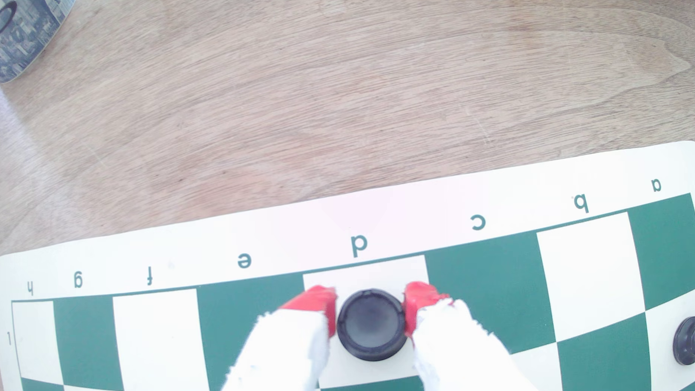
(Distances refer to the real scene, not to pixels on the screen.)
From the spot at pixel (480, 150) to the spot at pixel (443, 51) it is 4.2 centimetres.
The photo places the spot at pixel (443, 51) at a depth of 16.2 centimetres.
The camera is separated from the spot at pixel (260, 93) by 16.5 centimetres.
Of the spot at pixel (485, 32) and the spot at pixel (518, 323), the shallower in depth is the spot at pixel (518, 323).
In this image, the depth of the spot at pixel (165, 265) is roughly 14.8 centimetres.
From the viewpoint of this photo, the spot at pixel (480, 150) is 14.9 centimetres away.
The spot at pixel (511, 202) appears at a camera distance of 14.1 centimetres.
